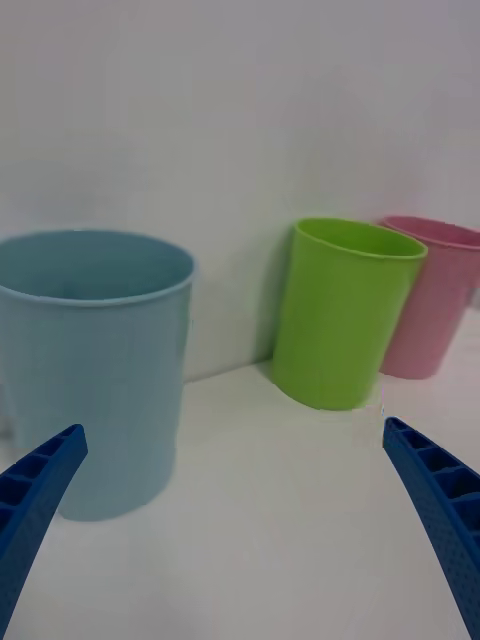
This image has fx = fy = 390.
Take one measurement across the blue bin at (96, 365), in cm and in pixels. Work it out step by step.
Actual span ≈ 26.6 cm
Opposite edges: (96, 520), (97, 231)
Span in pixels = √((97 − 96)² + (520 − 231)²) = 289 px
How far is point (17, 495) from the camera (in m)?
0.12
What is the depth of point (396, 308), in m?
0.48
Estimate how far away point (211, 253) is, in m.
0.47
